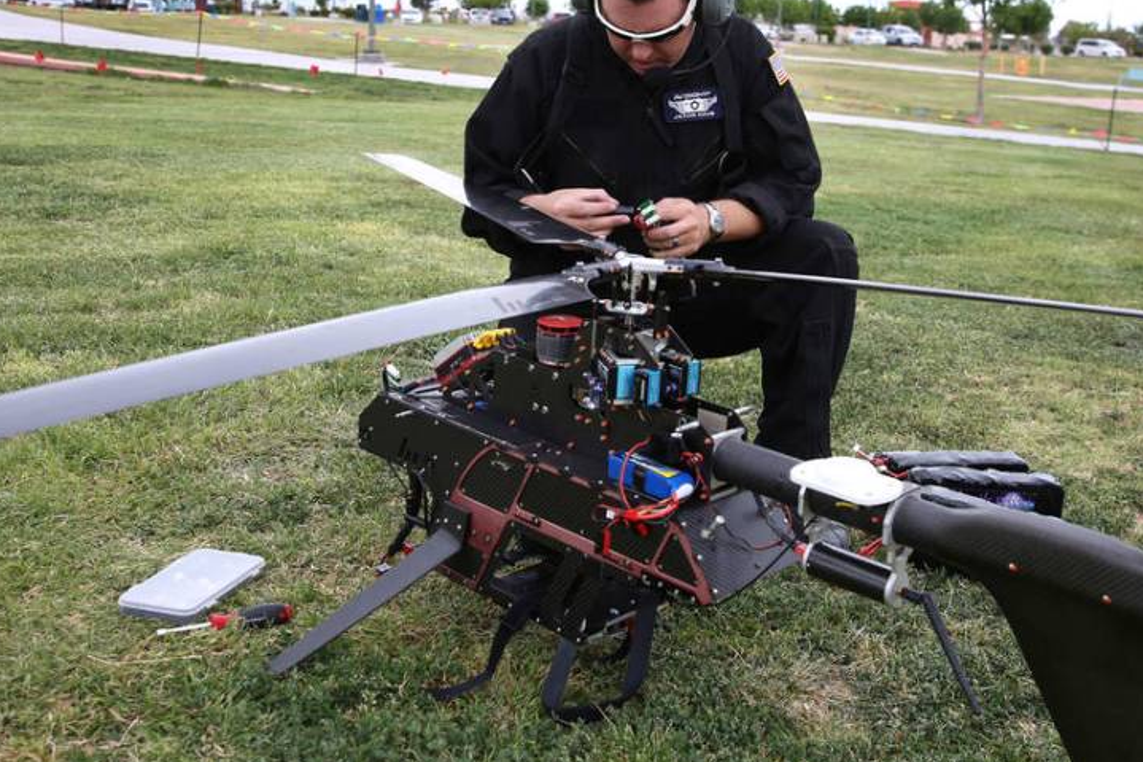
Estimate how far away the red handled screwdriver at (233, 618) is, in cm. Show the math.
Edges: (155, 634), (294, 609)
Actual span across the line of sight ~ 39.0 cm
Apparent span = sqrt((294 - 155)**2 + (634 - 609)**2) = 141 px
Focal length ~ 1140 px
Distance = focal length * actual span / apparent span = 1140 * 39.0 / 141 = 315.3 cm
